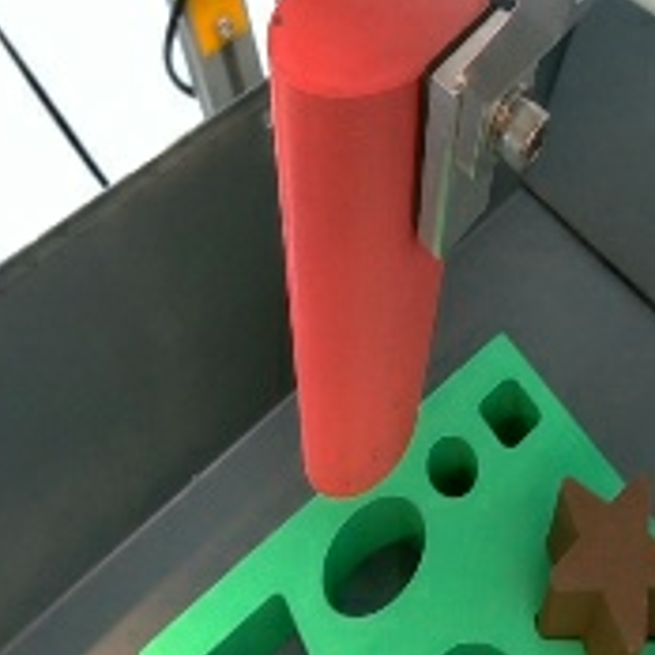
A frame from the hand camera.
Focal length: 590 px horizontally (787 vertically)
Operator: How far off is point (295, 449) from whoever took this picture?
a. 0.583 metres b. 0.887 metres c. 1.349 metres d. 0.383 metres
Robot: d. 0.383 metres
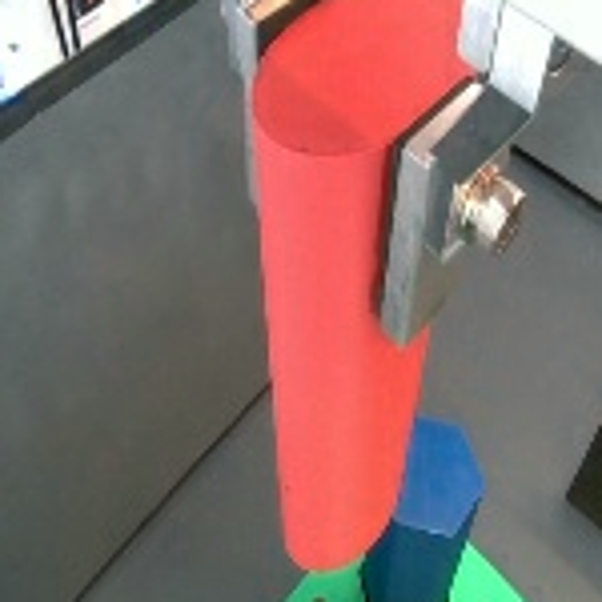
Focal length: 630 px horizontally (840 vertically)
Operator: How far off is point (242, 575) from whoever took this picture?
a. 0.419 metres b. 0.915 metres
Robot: a. 0.419 metres
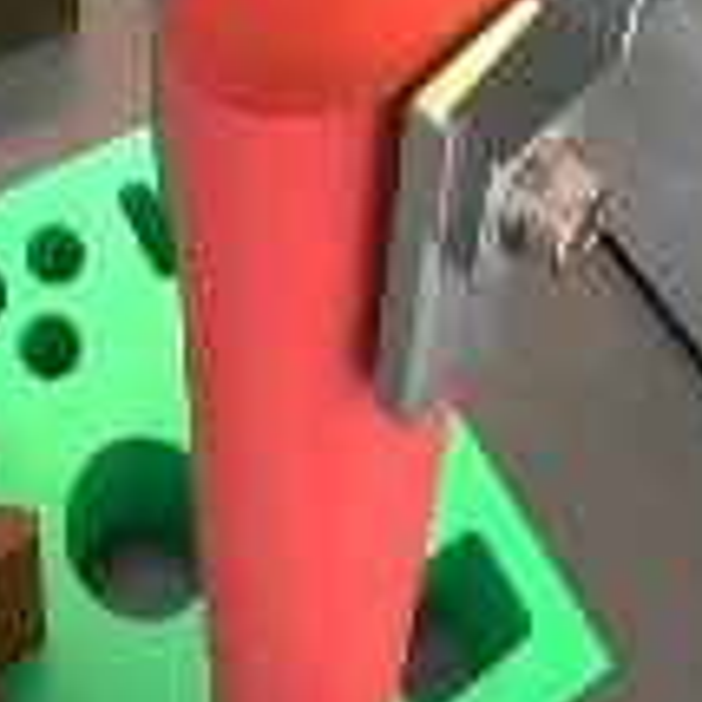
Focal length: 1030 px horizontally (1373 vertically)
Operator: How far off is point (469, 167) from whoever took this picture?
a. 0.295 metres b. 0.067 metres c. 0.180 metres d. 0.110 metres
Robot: d. 0.110 metres
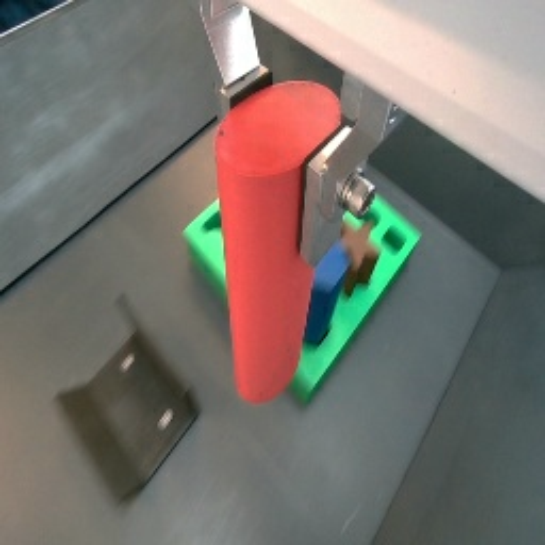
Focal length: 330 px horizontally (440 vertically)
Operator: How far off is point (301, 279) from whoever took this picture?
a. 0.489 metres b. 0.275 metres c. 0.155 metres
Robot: c. 0.155 metres
